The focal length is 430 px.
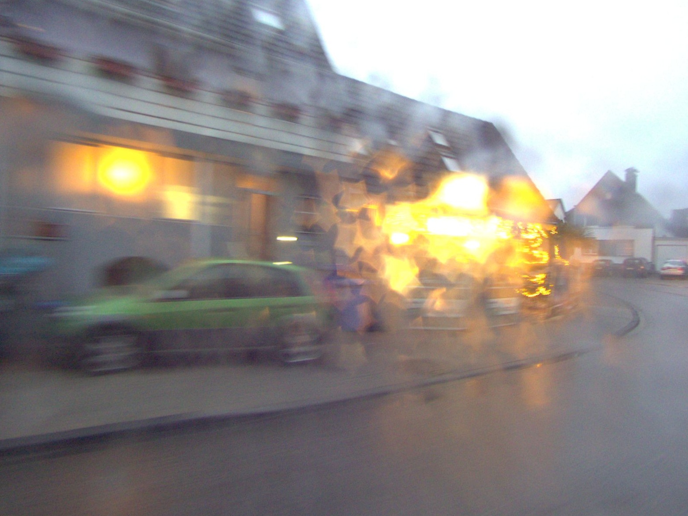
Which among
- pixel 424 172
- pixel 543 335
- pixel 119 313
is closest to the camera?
pixel 119 313

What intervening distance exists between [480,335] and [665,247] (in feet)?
131

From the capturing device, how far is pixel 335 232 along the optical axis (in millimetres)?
10668

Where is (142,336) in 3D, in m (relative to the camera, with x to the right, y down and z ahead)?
(-2.49, 0.93, 5.30)

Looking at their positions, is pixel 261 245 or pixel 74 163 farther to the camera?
pixel 261 245

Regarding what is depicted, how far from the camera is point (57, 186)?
7692 mm

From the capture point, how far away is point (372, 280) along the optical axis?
9.05m

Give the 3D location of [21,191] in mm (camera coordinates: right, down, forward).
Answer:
(-5527, -1089, 7332)

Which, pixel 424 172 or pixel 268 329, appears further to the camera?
pixel 424 172

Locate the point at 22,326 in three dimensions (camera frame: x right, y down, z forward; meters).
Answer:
(-5.07, 1.05, 6.74)

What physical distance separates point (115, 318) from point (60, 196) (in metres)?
3.86

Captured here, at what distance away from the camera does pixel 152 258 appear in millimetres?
8503

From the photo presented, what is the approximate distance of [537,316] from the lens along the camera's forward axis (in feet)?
38.5

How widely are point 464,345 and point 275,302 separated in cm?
430

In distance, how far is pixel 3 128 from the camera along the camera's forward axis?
6938 millimetres

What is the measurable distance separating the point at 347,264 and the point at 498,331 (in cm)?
368

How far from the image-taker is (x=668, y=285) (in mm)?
34070

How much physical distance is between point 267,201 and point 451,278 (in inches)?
195

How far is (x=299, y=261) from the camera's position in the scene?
1019 centimetres

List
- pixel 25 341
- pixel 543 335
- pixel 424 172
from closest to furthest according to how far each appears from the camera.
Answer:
pixel 25 341 → pixel 543 335 → pixel 424 172

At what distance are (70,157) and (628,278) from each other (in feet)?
136

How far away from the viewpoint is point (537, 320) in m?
11.2

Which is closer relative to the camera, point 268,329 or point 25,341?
point 268,329
